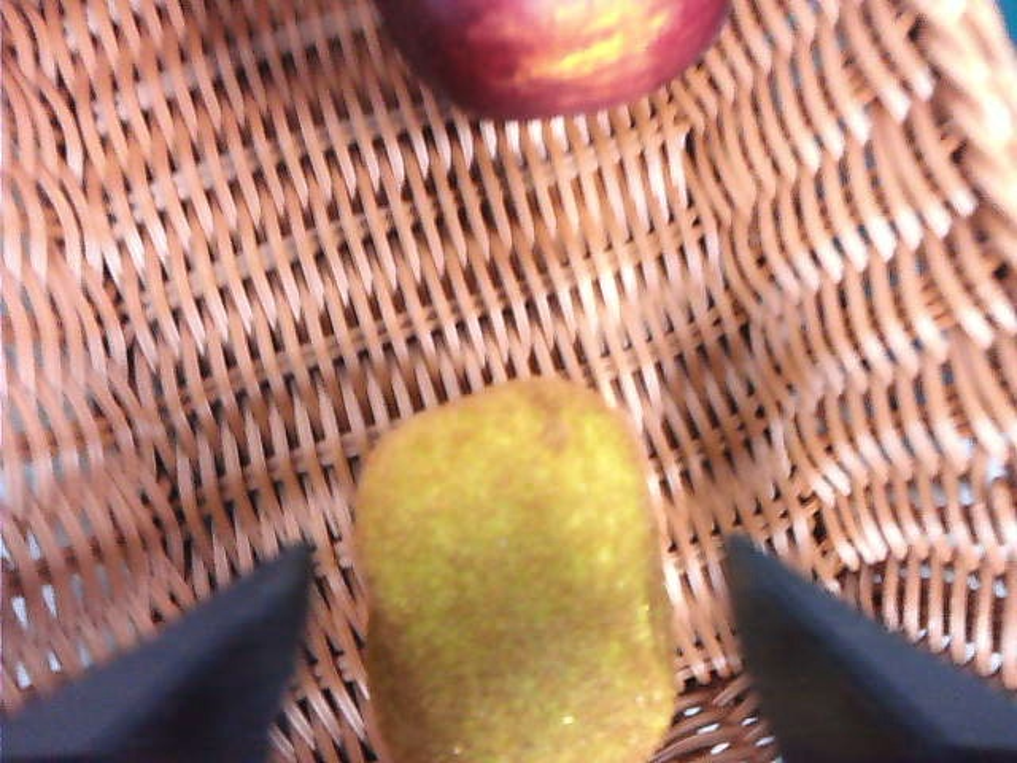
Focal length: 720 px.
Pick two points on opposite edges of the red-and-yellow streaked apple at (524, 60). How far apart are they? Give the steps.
Real span ≈ 5.4 cm
Edges: (407, 60), (693, 60)
Span in the image = 693 − 407 = 286 px
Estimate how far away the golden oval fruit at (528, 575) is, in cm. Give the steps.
Real span ≈ 4.6 cm
Edges: (367, 590), (661, 563)
Span in the image = √((661 − 367)² + (590 − 563)²) = 295 px
Depth = focal length × real span ÷ span in the image = 720 × 4.6 ÷ 295 = 11.2 cm
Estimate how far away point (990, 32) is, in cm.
11.3
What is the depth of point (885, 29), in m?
0.120
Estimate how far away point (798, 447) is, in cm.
15.8
